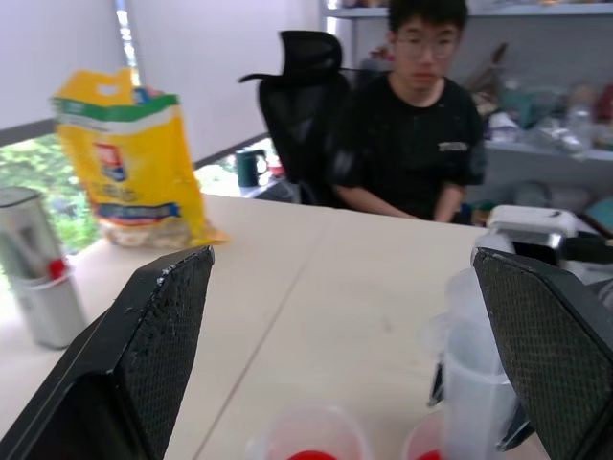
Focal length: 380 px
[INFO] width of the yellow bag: 186 millimetres
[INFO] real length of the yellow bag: 273 millimetres
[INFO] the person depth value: 1021 millimetres
